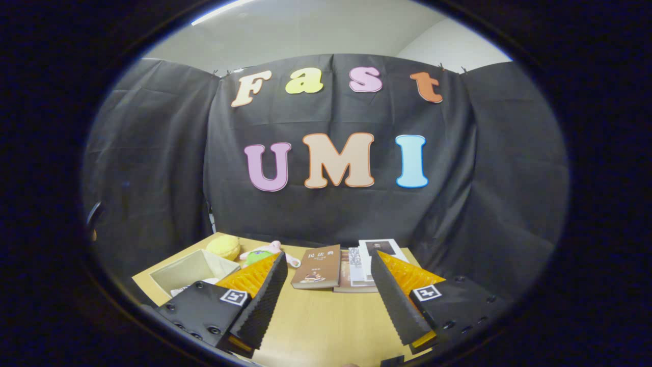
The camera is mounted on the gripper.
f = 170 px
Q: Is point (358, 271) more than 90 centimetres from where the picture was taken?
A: no
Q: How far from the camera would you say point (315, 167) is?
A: Maybe 88.2 centimetres.
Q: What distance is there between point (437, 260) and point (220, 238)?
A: approx 117.6 centimetres
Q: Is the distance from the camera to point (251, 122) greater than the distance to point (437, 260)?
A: yes
